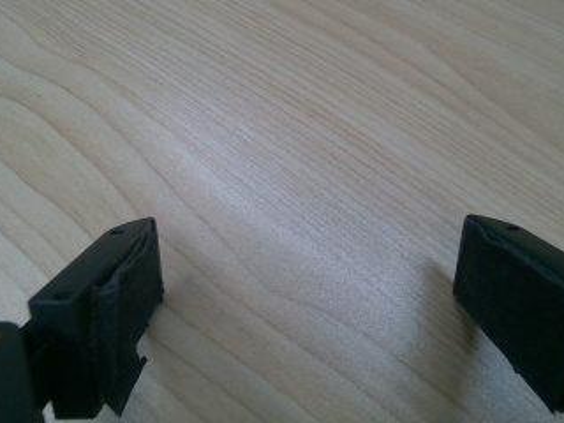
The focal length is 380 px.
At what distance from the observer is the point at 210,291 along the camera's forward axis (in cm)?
10.5

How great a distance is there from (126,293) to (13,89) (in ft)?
0.389

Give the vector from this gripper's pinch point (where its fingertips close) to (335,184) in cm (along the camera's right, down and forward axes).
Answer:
(1.0, -1.5, 0.9)

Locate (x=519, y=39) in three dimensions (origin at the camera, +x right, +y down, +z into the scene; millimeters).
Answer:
(96, -70, 156)

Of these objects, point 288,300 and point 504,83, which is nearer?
point 288,300

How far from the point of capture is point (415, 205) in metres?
0.118

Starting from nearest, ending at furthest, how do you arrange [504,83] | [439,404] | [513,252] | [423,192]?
[513,252] < [439,404] < [423,192] < [504,83]

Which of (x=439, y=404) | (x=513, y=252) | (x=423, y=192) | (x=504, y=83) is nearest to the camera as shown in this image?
(x=513, y=252)

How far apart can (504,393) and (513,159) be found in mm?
73

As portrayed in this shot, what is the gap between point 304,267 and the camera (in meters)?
0.108

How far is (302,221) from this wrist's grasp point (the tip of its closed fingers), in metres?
0.004

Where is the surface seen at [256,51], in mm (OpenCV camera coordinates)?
(-10, -63, 150)

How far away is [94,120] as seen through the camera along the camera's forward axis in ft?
0.435

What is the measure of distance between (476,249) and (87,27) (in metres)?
0.167

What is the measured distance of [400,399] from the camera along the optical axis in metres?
0.092

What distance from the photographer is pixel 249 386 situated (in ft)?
0.308

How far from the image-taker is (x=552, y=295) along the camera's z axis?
0.063 m

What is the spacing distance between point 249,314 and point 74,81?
110mm

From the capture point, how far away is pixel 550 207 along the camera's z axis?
0.388ft

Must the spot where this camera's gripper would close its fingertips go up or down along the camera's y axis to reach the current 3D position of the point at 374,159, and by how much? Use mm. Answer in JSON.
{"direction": "up", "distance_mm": 23}

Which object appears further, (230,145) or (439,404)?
(230,145)

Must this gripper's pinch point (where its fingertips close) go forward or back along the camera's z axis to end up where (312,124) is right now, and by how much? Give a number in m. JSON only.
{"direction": "forward", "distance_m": 0.020}

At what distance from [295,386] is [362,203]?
0.056m

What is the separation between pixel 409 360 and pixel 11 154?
0.452 ft

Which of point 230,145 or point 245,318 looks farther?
point 230,145

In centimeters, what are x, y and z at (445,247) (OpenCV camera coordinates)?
(4.7, 1.0, 11.1)

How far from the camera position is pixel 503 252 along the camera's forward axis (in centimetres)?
7.4
